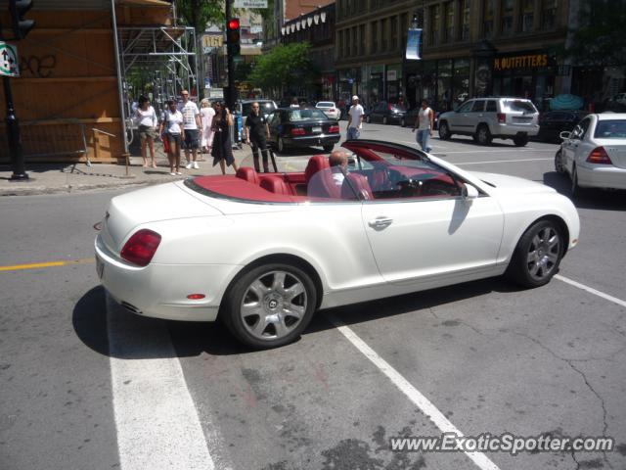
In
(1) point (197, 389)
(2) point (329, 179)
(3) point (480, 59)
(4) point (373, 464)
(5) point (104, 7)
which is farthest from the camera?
(3) point (480, 59)

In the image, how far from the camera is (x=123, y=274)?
3.94m

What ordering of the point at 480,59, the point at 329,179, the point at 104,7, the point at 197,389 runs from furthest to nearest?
the point at 480,59
the point at 104,7
the point at 329,179
the point at 197,389

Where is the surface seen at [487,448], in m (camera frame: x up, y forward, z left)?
(-1.14, 3.09, -0.93)

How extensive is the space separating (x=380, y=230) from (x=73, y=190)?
920cm

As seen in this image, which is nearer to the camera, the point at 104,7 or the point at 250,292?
the point at 250,292

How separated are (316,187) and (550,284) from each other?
8.63ft

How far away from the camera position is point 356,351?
424 cm

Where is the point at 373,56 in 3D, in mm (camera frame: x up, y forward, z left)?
(17001, 55031, -5729)

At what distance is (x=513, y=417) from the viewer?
336 centimetres

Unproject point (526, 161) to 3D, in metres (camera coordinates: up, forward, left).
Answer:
(2.15, 16.80, -6.21)

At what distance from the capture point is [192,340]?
14.5ft

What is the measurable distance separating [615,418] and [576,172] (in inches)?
296

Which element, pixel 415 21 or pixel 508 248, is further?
pixel 415 21

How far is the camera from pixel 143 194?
479 cm

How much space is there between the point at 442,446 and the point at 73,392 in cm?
228

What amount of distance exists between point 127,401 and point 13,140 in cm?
1015

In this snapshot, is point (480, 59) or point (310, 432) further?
point (480, 59)

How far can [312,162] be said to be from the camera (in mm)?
5199

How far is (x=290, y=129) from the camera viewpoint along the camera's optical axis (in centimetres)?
1856

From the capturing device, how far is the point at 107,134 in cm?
1473

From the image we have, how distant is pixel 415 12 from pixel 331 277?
153ft

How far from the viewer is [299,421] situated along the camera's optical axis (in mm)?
3332
